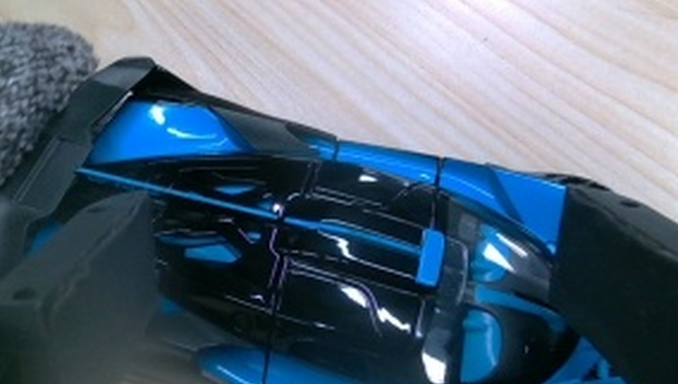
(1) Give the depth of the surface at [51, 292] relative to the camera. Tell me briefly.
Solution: Somewhere near 5.9 centimetres.
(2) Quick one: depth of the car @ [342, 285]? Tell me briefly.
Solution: That's 9.9 centimetres.
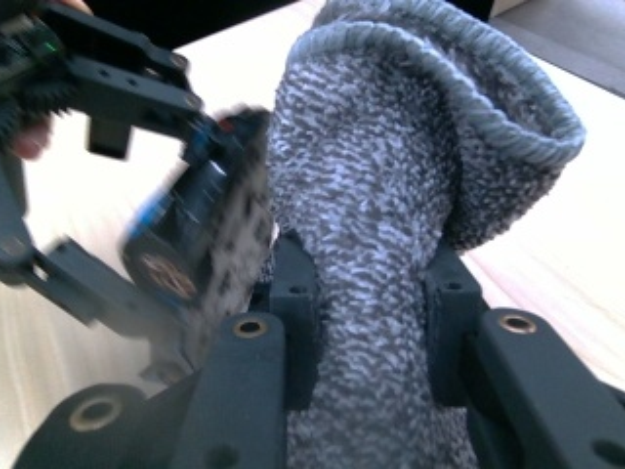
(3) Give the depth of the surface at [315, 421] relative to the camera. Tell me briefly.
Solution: Somewhere near 7.2 centimetres.
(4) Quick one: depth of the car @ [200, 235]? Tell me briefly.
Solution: That's 11.5 centimetres.
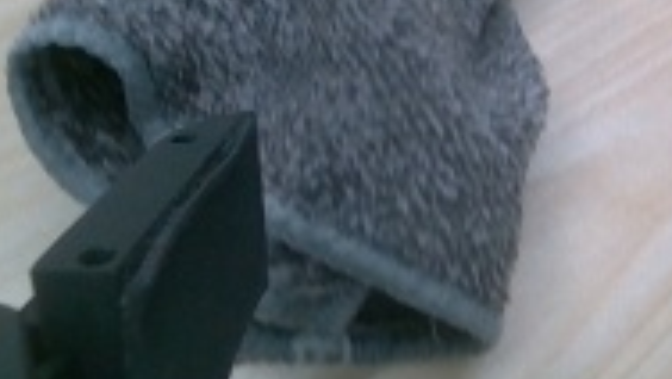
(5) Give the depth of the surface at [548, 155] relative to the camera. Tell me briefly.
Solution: Somewhere near 17.3 centimetres.
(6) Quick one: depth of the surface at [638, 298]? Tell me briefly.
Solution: That's 16.3 centimetres.
